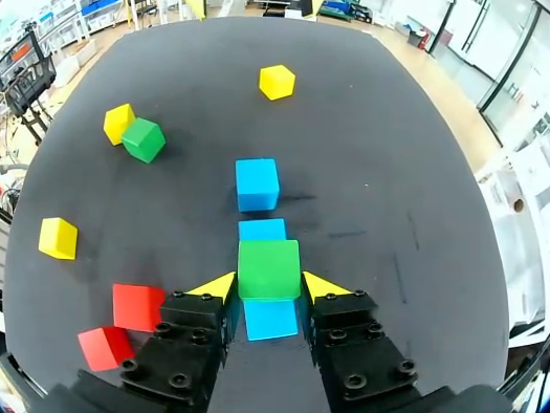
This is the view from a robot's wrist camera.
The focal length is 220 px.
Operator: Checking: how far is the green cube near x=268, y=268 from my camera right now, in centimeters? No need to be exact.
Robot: Depth: 10 centimeters.
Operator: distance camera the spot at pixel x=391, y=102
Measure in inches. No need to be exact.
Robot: Approximately 11 inches.
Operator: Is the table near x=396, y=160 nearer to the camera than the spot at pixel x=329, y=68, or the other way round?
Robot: It's the table near x=396, y=160.
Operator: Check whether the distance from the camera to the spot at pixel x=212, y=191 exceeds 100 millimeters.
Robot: Yes
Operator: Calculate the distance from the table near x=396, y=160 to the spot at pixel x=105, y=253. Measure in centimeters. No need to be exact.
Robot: 31 centimeters
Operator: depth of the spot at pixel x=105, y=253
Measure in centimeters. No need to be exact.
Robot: 15 centimeters.
